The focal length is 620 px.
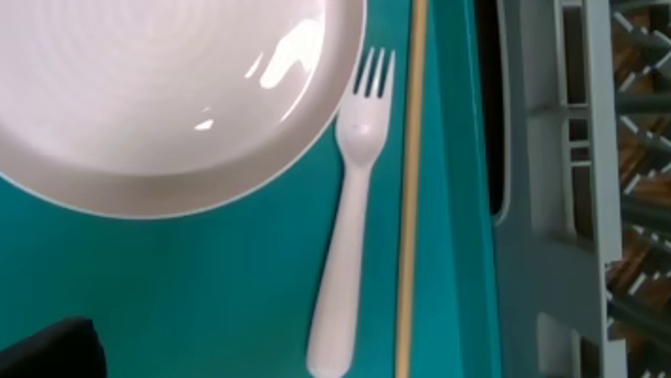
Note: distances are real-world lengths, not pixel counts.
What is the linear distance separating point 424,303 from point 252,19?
0.162 meters

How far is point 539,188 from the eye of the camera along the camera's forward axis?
0.840ft

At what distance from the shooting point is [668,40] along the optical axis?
0.281 m

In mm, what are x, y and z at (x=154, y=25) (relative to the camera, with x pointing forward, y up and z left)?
(277, 73, 80)

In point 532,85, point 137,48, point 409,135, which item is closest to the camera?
point 532,85

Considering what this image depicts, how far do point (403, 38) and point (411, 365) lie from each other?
0.537 feet

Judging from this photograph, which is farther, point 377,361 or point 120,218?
point 377,361

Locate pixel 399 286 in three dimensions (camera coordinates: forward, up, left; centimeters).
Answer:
(30.7, -4.8, -3.3)

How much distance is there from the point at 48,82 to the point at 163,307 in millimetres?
112

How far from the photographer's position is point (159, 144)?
0.282 m

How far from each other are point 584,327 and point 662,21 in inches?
6.85

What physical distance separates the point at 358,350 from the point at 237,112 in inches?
5.11

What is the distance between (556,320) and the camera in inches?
10.28

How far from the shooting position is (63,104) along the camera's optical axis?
0.275m

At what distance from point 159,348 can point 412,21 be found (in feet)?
0.634

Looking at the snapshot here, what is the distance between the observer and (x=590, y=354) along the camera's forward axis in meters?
0.256

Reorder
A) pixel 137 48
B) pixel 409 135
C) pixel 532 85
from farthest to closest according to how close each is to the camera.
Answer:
1. pixel 409 135
2. pixel 137 48
3. pixel 532 85

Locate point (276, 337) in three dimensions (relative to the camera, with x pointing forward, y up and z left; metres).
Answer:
(0.304, -0.070, 0.027)

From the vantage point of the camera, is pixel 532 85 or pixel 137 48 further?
pixel 137 48

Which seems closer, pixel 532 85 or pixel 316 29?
pixel 532 85

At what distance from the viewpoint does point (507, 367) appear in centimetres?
30.3

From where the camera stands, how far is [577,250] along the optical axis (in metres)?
0.230

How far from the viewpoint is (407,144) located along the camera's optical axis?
0.978 feet
